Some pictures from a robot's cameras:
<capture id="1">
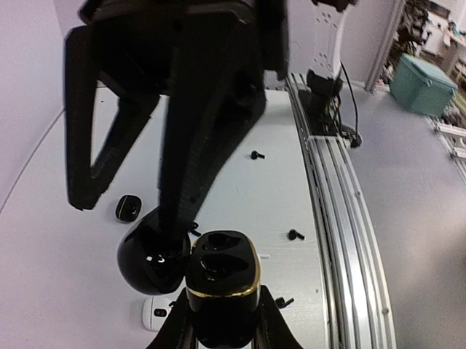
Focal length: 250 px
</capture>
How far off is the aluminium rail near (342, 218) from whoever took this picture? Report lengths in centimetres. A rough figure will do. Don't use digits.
Forty-three centimetres.
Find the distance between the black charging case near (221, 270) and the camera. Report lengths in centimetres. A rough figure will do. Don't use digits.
Eight centimetres.
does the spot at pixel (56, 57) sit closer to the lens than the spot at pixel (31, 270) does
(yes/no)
No.
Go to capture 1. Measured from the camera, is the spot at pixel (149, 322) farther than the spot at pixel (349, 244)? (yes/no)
No.
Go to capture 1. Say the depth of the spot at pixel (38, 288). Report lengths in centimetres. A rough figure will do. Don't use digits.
Thirty-three centimetres.
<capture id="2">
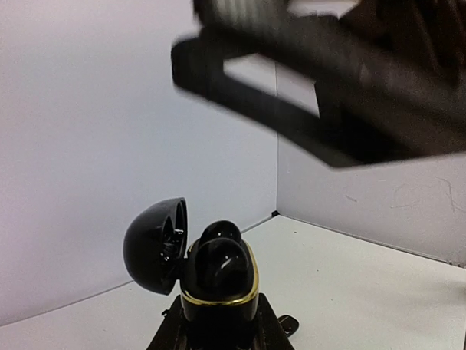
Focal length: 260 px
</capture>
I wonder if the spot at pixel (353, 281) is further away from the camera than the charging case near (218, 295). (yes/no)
Yes.
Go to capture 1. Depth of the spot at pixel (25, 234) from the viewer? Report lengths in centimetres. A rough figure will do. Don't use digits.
Thirty-nine centimetres.
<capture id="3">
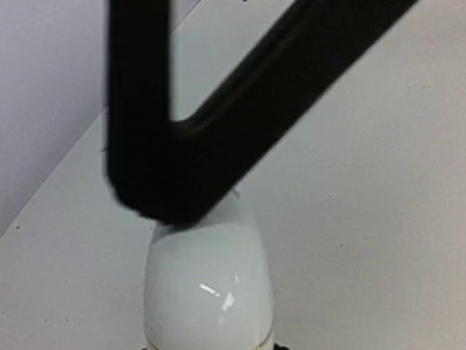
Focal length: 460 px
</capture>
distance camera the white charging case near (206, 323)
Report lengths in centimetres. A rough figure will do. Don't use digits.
Seven centimetres.
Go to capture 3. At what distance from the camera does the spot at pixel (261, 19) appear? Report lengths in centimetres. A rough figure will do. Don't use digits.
Sixty-nine centimetres.
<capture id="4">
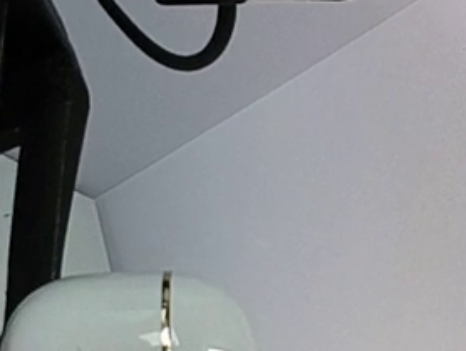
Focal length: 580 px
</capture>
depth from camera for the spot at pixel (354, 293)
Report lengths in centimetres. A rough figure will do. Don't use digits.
Sixty-five centimetres.
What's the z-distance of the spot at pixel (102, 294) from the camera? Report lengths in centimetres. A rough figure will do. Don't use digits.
Nine centimetres.
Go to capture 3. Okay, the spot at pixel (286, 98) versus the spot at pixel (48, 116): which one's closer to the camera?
The spot at pixel (286, 98).
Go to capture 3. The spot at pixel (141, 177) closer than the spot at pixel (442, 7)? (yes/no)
Yes.
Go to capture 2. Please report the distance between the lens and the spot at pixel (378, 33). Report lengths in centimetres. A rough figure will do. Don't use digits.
Six centimetres.
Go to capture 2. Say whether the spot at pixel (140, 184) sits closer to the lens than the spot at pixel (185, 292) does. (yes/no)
No.
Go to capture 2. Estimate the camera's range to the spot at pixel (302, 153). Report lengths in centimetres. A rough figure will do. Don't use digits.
Ninety centimetres.
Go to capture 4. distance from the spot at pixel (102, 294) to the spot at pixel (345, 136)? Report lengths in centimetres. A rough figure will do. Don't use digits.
Sixty-six centimetres.
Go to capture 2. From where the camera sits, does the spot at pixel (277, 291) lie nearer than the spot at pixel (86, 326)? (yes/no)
No.
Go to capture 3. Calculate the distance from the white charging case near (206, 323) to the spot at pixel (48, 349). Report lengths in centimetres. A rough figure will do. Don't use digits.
Forty centimetres.
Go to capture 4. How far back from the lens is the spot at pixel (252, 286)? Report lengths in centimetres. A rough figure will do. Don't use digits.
Seventy-one centimetres.
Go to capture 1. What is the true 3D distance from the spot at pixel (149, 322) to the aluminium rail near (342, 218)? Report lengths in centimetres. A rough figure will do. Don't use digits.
Thirty-eight centimetres.
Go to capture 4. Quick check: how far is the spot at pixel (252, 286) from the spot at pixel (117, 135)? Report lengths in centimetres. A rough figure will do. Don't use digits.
Twenty-six centimetres.
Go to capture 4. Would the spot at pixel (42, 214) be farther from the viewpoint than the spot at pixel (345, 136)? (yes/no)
No.
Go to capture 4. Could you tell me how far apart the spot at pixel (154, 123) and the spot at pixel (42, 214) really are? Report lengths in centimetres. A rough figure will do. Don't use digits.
Sixty-four centimetres.
